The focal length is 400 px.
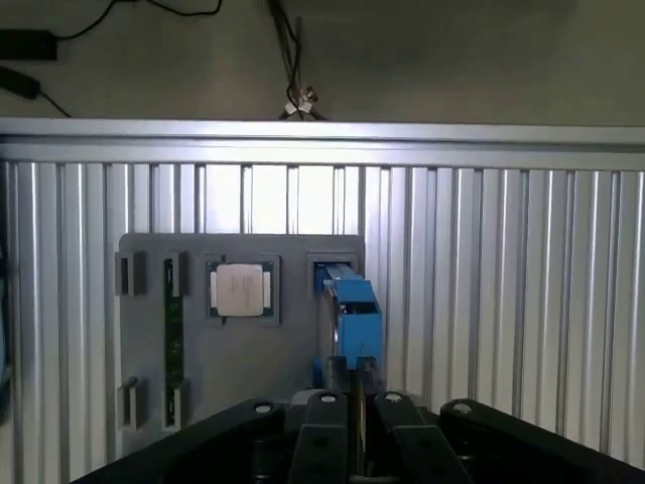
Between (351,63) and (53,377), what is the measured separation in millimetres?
1073

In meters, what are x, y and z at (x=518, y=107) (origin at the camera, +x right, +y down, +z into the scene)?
(0.576, -0.408, 1.152)

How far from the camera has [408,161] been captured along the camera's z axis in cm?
33.8

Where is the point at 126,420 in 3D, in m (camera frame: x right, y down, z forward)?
(-0.158, 0.141, 0.318)

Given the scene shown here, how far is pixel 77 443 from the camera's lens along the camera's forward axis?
0.342m

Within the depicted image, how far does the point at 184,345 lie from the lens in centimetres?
33.6

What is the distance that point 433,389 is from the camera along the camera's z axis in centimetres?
34.3

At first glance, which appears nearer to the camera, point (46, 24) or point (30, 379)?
point (30, 379)

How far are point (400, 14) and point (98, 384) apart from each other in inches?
47.24

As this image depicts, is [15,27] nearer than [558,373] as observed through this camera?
No

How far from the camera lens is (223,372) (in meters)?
0.338

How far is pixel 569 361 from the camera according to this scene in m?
0.345

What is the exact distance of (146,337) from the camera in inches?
13.13

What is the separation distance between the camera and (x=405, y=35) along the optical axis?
44.86 inches

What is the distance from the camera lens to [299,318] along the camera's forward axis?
1.100 ft

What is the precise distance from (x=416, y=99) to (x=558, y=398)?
97.5cm

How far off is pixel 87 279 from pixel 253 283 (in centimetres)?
14.7

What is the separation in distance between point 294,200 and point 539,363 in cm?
25.7

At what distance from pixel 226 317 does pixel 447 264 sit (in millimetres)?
194

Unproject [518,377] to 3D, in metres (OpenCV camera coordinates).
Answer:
(0.173, 0.115, 0.346)

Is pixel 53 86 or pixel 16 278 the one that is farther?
pixel 53 86
